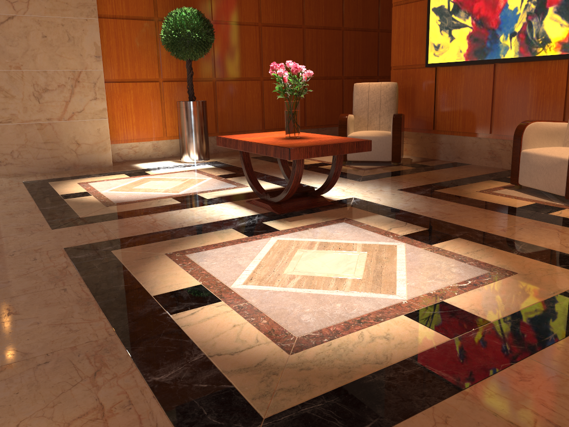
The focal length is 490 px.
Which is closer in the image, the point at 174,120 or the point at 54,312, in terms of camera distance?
the point at 54,312

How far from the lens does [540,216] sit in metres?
3.47

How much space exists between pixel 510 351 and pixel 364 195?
2581 millimetres

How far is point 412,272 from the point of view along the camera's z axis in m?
2.48

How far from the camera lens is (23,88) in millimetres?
5638

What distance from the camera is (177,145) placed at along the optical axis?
7102 mm

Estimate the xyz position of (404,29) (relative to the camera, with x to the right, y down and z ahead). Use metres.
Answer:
(1.54, -2.10, 6.29)

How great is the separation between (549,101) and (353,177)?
2.05 meters

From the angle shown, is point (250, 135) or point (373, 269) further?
point (250, 135)

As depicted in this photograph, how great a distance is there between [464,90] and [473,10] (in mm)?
861

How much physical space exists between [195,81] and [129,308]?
17.7 ft

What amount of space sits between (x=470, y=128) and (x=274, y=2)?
3658 mm

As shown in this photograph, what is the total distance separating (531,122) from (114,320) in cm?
372

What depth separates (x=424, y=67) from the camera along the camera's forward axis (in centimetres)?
613

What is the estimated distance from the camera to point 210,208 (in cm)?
394

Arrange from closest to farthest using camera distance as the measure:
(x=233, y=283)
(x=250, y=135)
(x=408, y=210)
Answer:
(x=233, y=283) < (x=408, y=210) < (x=250, y=135)

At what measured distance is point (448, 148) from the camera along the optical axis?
5999 mm

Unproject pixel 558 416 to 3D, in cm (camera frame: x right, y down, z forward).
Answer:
(77, 63, 139)

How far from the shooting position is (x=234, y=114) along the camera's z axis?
24.5 ft

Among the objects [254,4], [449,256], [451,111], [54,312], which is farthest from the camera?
[254,4]

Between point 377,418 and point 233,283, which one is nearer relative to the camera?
point 377,418

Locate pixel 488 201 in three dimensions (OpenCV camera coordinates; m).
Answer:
(1.63, 0.06, 3.93)

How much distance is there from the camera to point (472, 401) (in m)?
1.47
